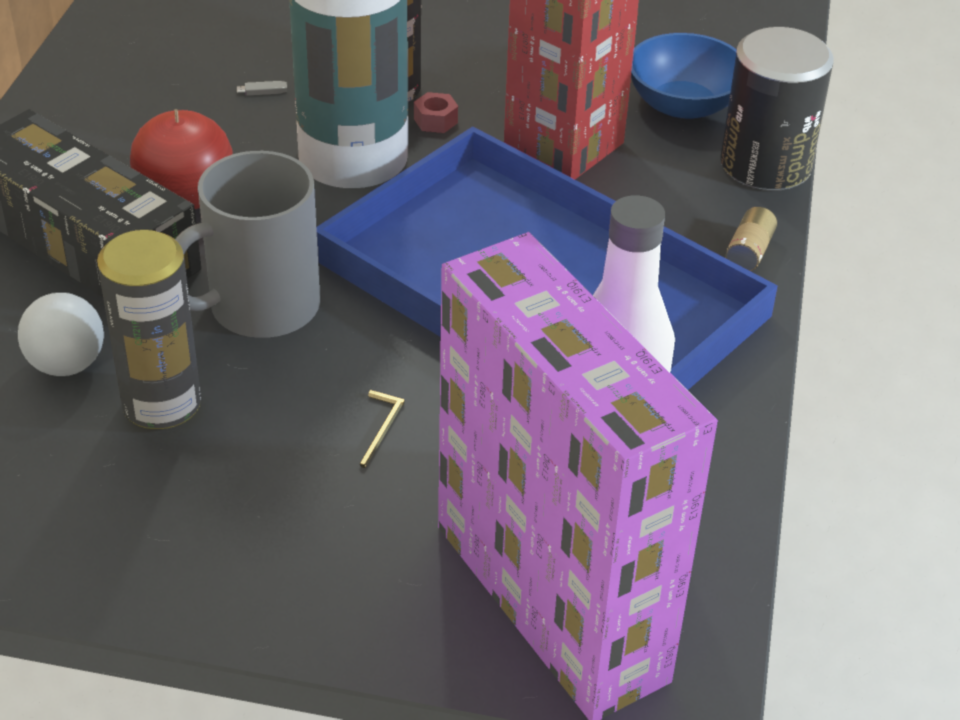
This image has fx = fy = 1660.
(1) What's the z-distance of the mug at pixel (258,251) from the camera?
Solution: 1.13 meters
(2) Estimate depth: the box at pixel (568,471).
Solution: 0.86 meters
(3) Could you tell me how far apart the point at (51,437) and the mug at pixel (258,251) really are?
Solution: 0.19 meters
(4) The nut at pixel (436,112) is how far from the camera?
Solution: 1.36 meters
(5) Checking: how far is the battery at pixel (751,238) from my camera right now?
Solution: 1.24 meters
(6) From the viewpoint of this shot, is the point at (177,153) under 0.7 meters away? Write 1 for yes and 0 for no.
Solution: 0
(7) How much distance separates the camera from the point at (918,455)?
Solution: 2.41 meters
